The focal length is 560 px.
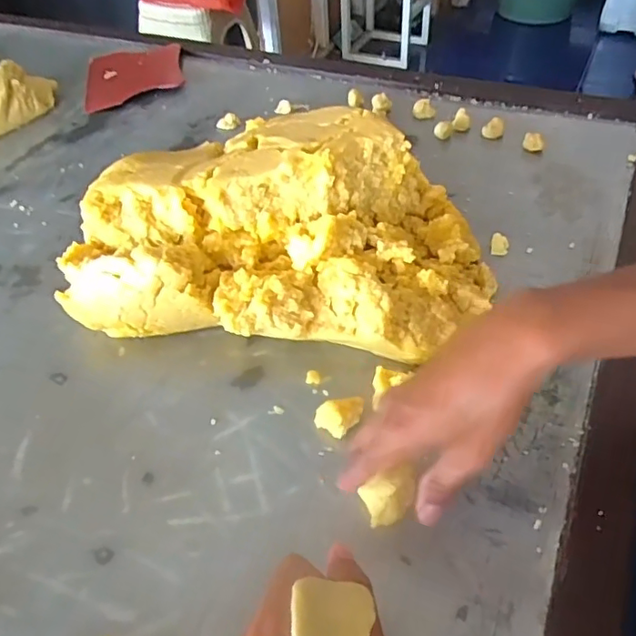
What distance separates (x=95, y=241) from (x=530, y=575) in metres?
0.433

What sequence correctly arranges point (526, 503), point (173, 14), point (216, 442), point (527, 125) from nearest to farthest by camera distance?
point (526, 503) < point (216, 442) < point (527, 125) < point (173, 14)

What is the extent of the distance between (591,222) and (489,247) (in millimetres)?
106

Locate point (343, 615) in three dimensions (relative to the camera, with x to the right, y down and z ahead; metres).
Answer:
(0.012, 0.135, 0.253)

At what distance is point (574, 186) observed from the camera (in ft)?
1.875

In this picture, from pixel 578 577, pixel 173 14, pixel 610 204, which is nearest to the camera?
pixel 578 577

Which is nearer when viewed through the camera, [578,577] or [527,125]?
[578,577]

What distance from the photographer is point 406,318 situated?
0.411 meters

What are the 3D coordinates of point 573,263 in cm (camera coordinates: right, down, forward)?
(23.0, -4.9, 50.4)

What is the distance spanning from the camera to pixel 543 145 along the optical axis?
613 mm

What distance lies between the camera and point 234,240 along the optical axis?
1.525 feet

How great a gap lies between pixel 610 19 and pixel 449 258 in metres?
2.499

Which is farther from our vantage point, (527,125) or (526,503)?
(527,125)

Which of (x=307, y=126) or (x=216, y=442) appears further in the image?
(x=307, y=126)

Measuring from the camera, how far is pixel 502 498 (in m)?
0.355

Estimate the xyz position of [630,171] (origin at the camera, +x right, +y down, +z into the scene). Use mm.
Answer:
(325, -152, 581)

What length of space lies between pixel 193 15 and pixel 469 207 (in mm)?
1476

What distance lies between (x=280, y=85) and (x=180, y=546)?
0.620 metres

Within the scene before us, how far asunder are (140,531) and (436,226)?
1.055 ft

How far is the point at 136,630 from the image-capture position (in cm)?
32.2

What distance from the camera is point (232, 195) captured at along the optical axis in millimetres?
445

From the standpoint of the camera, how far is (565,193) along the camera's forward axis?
568mm

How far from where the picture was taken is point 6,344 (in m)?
0.477
